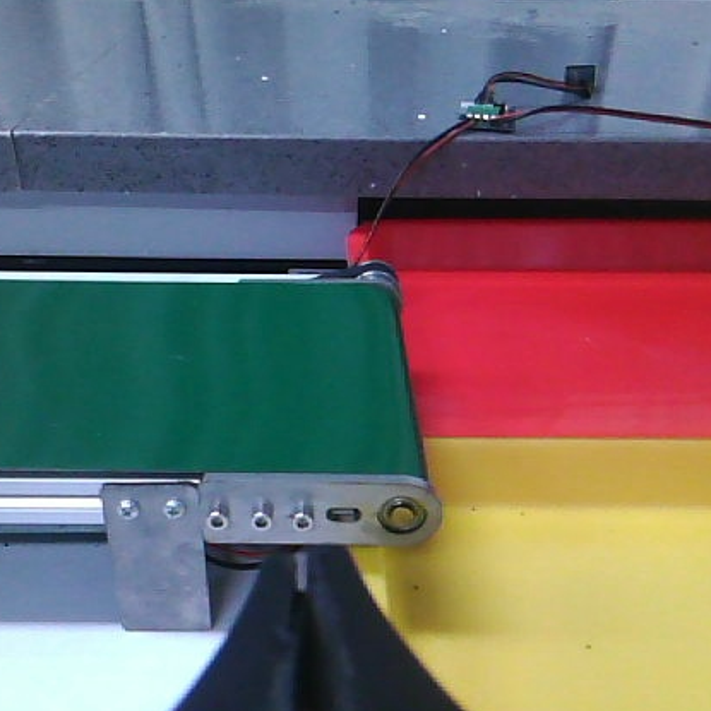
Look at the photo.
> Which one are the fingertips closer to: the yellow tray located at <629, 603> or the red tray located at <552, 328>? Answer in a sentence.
Between the yellow tray located at <629, 603> and the red tray located at <552, 328>, the closer to the fingers is the yellow tray.
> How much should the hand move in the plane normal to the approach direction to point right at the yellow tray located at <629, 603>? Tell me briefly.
The gripper should go 12.2 cm right and 12.1 cm down.
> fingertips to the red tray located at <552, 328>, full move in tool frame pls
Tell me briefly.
Go 14.8 cm right, 7.6 cm down and 39.7 cm forward.
